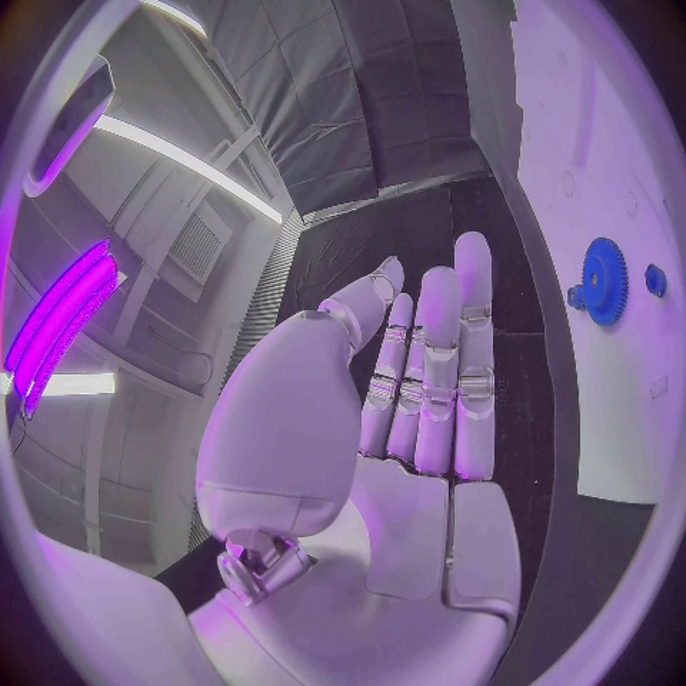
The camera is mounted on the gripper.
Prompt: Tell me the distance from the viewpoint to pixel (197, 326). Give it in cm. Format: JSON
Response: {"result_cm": 141.4}

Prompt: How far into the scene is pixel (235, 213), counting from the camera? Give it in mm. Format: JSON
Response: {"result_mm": 1735}

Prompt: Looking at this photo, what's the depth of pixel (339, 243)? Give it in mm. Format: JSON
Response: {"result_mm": 1102}

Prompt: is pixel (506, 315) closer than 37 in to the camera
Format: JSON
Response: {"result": true}

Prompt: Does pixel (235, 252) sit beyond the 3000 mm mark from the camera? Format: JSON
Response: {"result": false}

